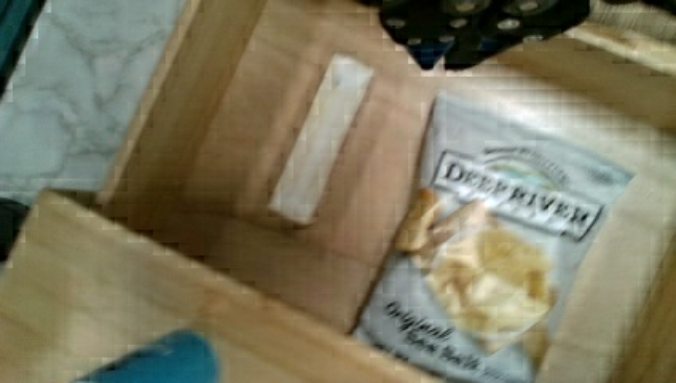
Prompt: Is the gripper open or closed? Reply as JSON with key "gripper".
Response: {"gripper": "closed"}

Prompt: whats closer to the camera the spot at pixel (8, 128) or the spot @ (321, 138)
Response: the spot @ (321, 138)

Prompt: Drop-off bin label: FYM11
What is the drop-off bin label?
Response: FYM11

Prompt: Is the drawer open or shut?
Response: The drawer is open.

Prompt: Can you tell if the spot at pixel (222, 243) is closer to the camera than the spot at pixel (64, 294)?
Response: nope

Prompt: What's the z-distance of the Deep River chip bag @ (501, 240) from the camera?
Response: approx. 12.2 inches

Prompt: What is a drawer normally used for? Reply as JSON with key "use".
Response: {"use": "storing things"}

